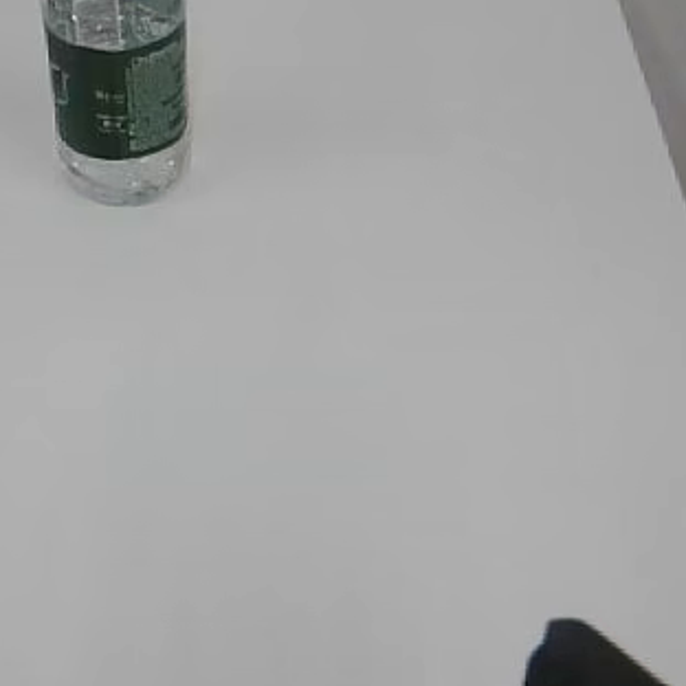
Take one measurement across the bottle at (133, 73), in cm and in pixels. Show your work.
True size ~ 5.9 cm
Opposite edges: (50, 76), (186, 72)
Size in pixels = sqrt((186 - 50)**2 + (76 - 72)**2) = 136 px
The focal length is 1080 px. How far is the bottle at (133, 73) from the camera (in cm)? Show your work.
Distance = focal length * true size / size in pixels = 1080 * 5.9 / 136 = 46.9 cm
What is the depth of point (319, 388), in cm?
44.9
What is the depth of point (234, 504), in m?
0.411
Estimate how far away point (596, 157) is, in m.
0.551
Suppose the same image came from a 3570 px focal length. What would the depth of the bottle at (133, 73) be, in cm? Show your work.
Distance = focal length * true size / size in pixels = 3570 * 5.9 / 136 = 154.9 cm
